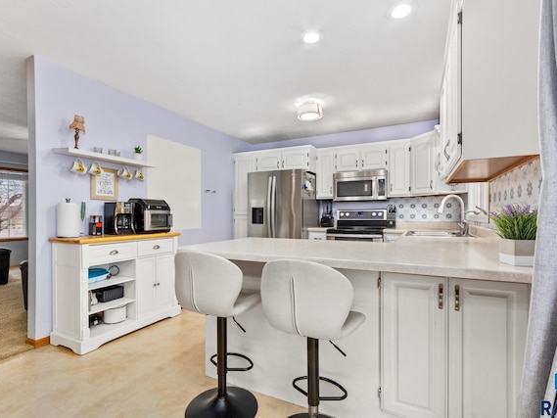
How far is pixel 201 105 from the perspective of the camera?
369 centimetres

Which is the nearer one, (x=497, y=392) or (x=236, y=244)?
(x=497, y=392)

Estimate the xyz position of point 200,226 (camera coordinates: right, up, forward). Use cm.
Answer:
(-115, -26, 439)

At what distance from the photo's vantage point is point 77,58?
2577 mm

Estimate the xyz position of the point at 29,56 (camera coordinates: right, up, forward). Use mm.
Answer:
(-2136, 1312, 2563)

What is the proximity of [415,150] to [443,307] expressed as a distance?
129 inches

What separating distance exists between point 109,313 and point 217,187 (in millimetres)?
2496

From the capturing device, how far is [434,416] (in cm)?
137

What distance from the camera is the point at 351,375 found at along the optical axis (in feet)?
5.13

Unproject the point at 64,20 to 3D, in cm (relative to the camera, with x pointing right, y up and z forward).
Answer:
(-149, 131, 207)

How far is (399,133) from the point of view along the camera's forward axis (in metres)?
4.52

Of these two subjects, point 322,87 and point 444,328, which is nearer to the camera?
point 444,328

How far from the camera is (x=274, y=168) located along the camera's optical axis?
489cm

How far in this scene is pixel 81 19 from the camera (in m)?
2.05

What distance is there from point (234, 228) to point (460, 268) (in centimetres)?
427

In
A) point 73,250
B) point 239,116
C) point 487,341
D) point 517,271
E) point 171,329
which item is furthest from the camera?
point 239,116

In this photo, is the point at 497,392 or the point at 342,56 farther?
the point at 342,56

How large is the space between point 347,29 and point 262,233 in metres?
3.09

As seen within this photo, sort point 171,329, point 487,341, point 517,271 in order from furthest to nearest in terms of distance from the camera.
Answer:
point 171,329 > point 487,341 > point 517,271

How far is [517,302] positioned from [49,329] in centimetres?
336

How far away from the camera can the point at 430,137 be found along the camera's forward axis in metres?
3.89

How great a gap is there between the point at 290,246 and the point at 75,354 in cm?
202

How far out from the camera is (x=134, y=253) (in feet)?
9.53
